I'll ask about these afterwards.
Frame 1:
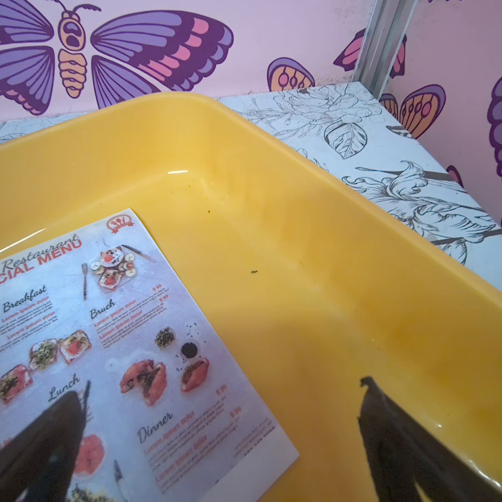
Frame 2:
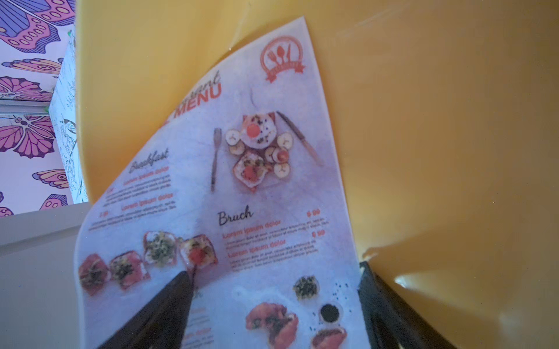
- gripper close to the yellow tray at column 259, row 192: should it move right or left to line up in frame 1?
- Right.
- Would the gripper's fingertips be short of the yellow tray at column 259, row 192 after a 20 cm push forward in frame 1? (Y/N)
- N.
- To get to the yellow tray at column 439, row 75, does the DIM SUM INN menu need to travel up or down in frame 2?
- Up.
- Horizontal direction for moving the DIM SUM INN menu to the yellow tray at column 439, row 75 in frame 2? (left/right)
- Right.
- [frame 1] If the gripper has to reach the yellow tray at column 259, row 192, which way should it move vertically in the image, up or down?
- Up.
